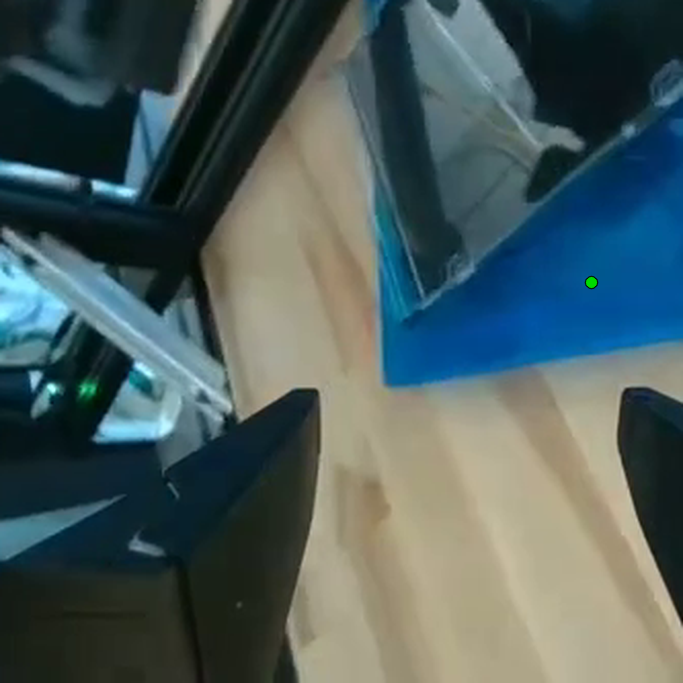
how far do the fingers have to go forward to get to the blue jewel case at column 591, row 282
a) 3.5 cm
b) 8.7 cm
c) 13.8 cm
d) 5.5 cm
b
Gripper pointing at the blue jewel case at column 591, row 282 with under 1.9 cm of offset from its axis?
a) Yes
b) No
b
